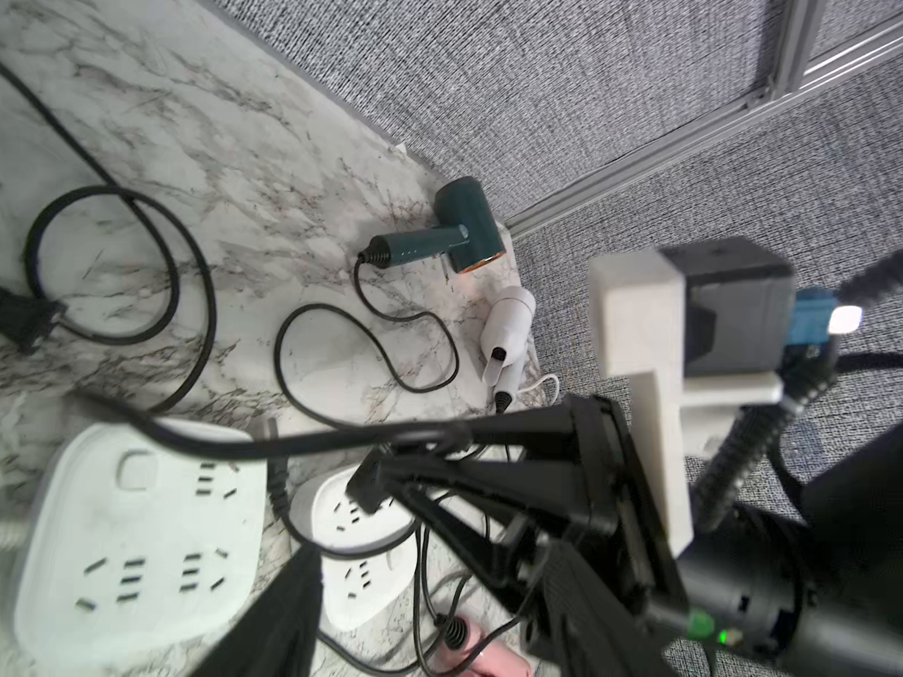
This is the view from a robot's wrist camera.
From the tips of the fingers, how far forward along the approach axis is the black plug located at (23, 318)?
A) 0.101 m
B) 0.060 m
A
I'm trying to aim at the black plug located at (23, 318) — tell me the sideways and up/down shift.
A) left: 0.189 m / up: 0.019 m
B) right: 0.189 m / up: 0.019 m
A
